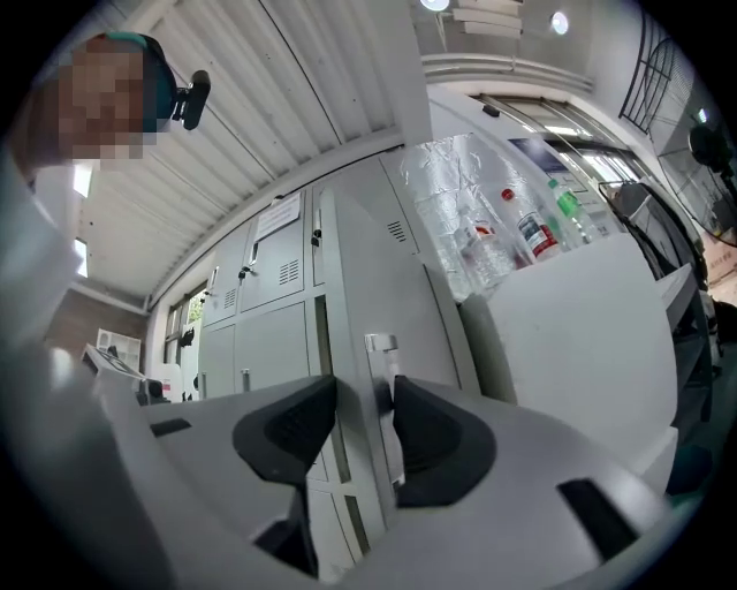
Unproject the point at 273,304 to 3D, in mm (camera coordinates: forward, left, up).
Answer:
(443, 261, -38)

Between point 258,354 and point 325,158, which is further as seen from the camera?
point 325,158

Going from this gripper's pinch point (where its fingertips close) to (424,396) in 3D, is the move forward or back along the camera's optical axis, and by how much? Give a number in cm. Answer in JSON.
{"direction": "back", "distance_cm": 3.2}

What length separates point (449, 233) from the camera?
378 millimetres

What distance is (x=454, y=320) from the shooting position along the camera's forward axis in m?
0.293

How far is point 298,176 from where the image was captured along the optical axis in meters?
1.326

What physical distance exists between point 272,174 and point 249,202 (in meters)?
0.380

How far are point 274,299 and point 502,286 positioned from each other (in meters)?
0.516

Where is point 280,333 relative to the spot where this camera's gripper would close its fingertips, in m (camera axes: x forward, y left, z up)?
(0.297, 0.214, -0.054)

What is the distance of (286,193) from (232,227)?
0.777 m

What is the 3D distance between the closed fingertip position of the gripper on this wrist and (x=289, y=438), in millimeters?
57

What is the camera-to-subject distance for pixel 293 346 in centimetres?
38.0

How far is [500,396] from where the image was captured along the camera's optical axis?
0.209m

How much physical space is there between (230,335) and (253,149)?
1.644m

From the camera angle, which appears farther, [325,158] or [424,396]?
[325,158]

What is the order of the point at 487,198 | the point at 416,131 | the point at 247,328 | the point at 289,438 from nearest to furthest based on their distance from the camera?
the point at 289,438 < the point at 487,198 < the point at 247,328 < the point at 416,131

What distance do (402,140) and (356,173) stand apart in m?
1.115

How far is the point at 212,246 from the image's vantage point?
1.707 m

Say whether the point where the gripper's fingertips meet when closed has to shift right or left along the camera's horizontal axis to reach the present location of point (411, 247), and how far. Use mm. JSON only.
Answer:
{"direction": "right", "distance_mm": 104}

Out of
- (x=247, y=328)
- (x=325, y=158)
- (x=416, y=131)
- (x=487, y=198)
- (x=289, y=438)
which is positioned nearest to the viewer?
(x=289, y=438)

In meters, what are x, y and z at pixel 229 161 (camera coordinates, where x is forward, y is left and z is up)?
(1.125, 1.283, 1.196)

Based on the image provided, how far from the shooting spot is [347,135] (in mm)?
1216

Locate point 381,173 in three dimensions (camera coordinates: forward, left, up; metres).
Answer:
(0.483, -0.041, 0.368)

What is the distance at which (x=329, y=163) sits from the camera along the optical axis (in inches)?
50.40

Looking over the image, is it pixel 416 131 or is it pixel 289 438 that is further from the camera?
pixel 416 131

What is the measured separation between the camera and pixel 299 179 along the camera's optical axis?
1.354m

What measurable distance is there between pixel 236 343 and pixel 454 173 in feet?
2.848
